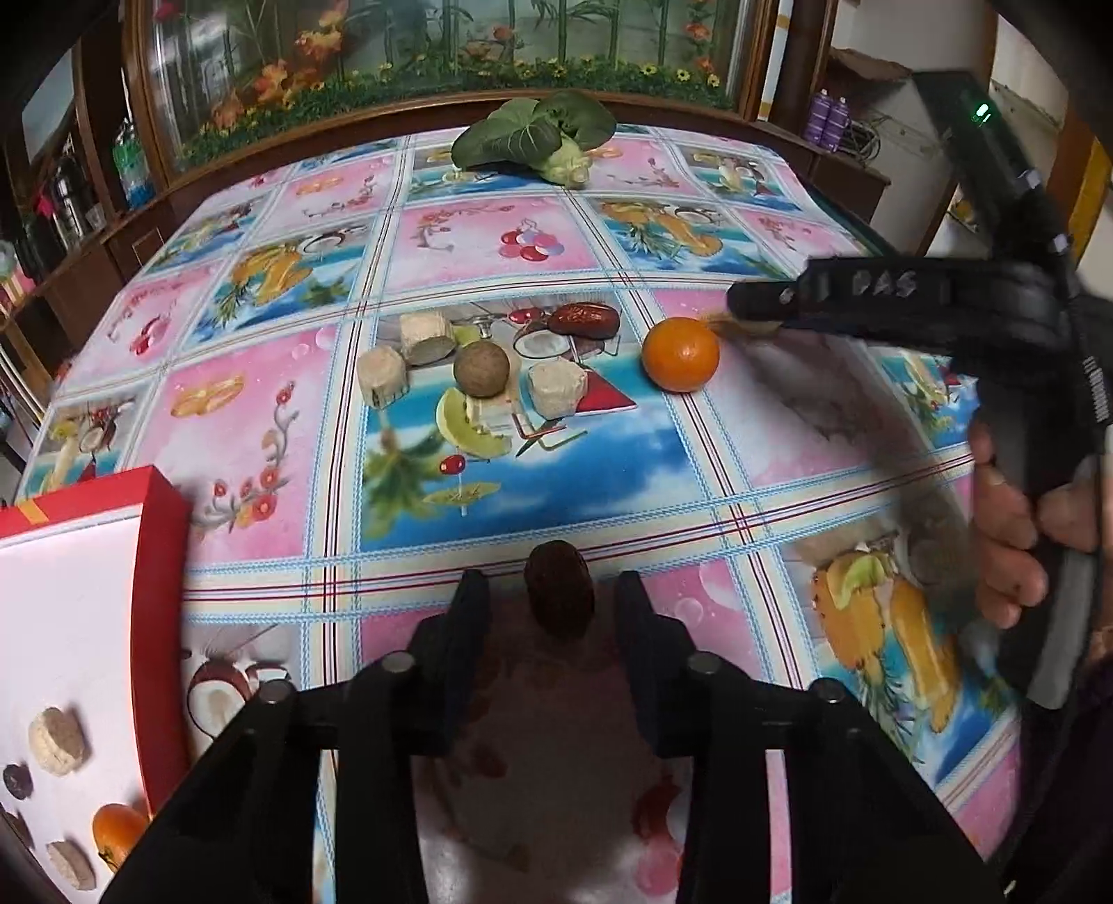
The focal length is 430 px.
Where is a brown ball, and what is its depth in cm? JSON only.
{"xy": [481, 368], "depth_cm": 15.7}
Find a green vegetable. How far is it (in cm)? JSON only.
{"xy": [547, 136], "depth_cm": 27.4}
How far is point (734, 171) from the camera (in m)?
0.374
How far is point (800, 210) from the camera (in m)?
0.354
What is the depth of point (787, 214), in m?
0.335
